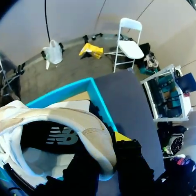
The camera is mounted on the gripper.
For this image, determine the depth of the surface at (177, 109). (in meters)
approx. 0.841 m
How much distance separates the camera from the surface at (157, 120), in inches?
approx. 48.6 in
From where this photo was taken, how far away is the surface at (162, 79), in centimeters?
approx. 102.8 cm
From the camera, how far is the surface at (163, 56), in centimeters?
approx. 135.2 cm
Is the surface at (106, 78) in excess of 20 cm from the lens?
yes
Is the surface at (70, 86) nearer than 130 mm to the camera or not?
no
